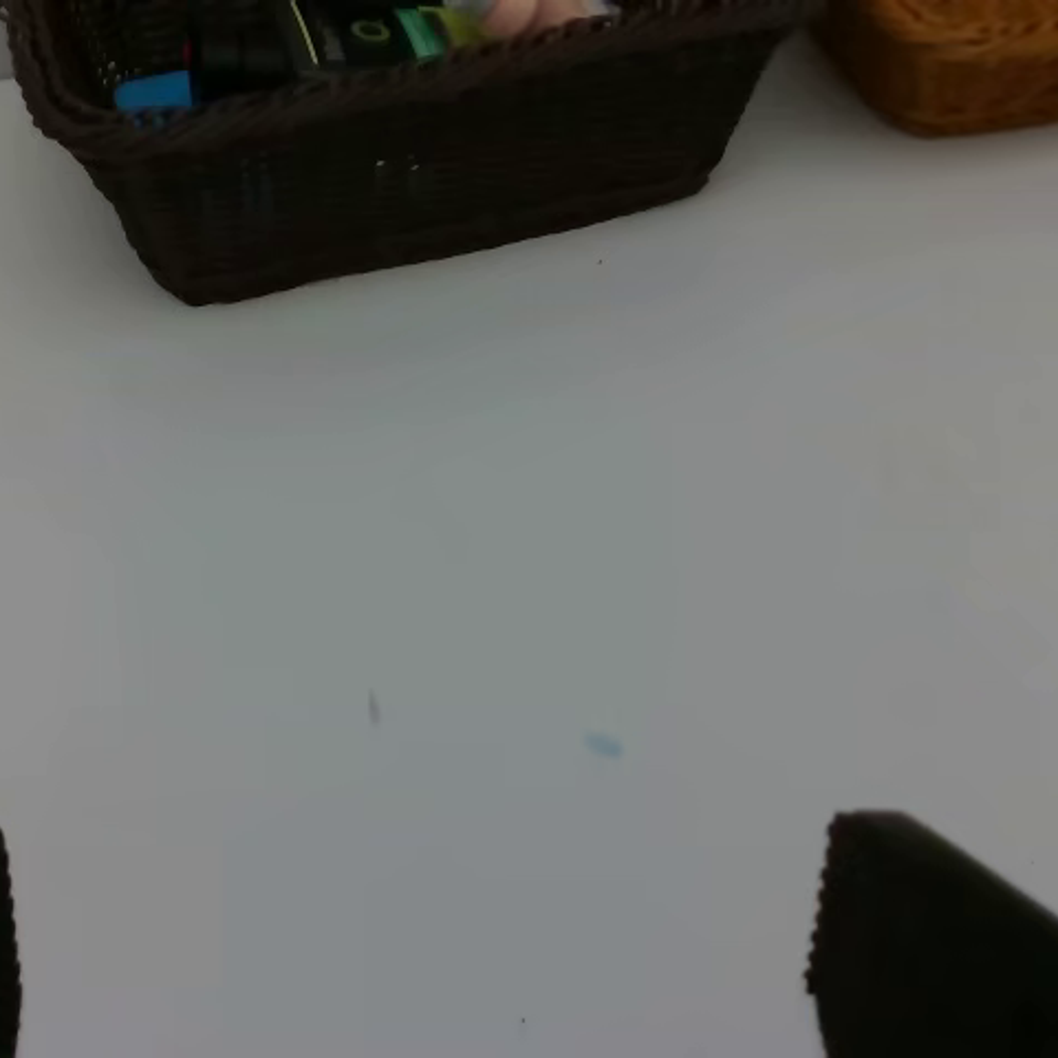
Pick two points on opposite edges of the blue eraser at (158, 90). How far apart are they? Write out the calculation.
Physical size: about 3.1 cm
Opposite edges: (114, 94), (191, 88)
Size in pixels = sqrt((191 - 114)^2 + (94 - 88)^2) = 77 px
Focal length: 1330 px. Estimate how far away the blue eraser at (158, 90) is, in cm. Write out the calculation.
Distance from the camera = focal length * physical size / size in pixels = 1330 * 3.1 / 77 = 53.5 cm
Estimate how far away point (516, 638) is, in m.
0.417
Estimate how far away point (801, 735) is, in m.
0.391
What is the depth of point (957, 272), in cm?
52.4
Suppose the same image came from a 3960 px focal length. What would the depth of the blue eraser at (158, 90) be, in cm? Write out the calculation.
Distance from the camera = focal length * physical size / size in pixels = 3960 * 3.1 / 77 = 159.4 cm
